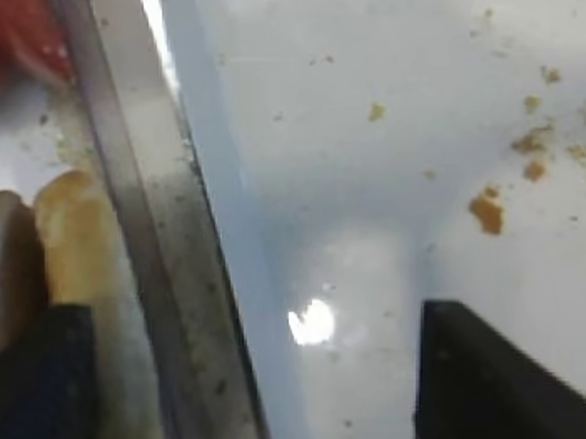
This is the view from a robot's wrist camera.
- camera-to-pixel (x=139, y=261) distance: 217 mm
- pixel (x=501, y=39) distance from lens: 208 mm
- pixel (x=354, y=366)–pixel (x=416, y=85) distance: 75 mm
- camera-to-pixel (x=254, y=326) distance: 217 mm
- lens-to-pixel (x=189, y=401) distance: 223 mm
